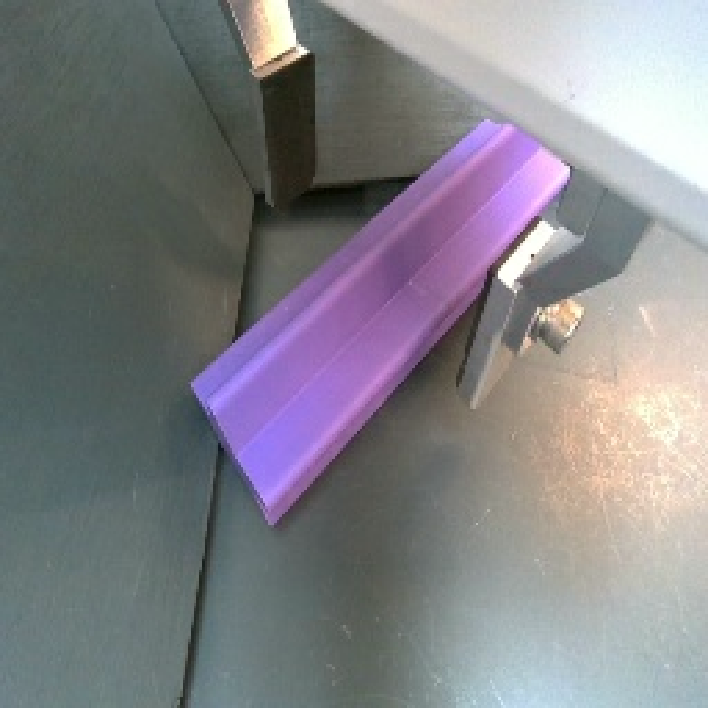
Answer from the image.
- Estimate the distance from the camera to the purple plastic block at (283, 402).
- Looks like 128 mm.
